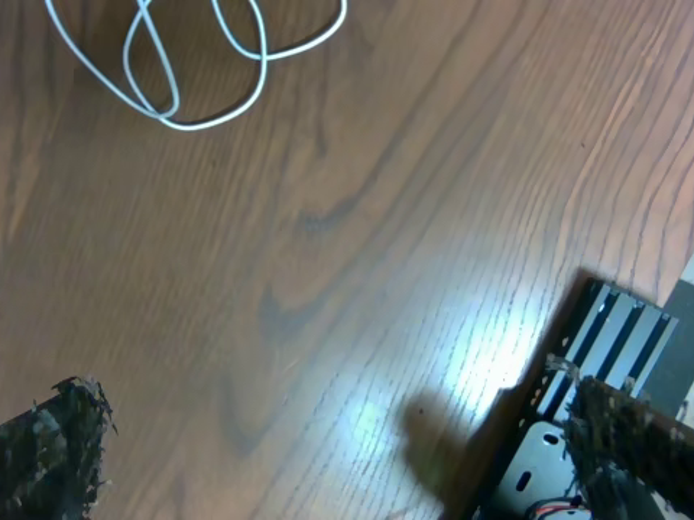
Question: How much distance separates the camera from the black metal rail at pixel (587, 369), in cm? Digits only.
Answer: 32.5

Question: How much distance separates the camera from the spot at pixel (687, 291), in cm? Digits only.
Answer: 41.5

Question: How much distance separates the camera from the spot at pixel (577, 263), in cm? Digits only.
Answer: 34.1

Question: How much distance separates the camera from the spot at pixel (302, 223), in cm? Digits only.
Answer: 32.9

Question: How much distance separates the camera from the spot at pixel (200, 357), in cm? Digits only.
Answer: 33.7

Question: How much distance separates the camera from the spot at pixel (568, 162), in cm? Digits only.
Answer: 33.2

